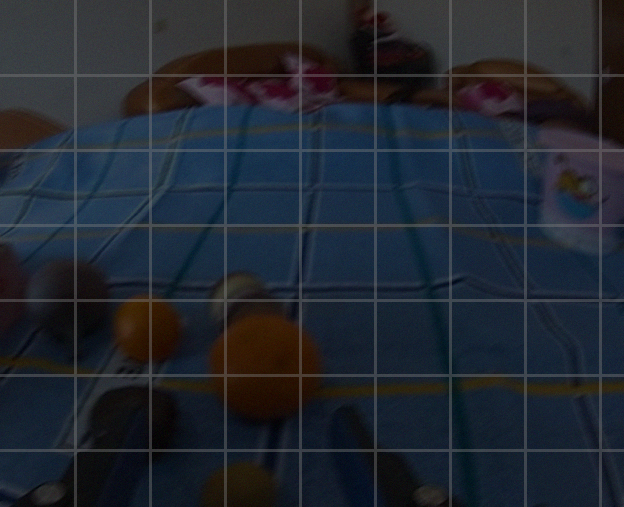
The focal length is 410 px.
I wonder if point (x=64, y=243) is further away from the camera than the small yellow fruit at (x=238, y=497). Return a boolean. true
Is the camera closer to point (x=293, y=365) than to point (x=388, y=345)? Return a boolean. true
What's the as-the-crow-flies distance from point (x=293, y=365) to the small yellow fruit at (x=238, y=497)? ~2.2 inches
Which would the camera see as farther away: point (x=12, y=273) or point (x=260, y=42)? point (x=260, y=42)
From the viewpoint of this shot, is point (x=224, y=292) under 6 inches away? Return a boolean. false
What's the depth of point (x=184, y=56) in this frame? ~102.5 inches
